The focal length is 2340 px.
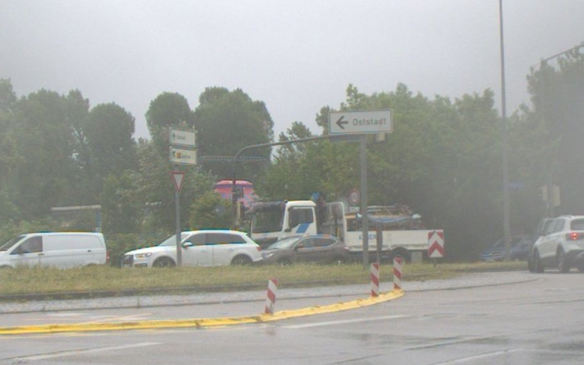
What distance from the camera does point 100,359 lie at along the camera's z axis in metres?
23.4

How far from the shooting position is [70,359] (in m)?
23.2

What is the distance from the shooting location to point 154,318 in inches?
1223

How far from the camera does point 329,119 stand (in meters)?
45.9

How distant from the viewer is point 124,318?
3104 centimetres

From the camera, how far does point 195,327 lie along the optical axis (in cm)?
2892

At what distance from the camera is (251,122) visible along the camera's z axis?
45759mm

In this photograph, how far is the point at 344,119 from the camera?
45.6 meters

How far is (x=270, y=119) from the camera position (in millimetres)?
45913
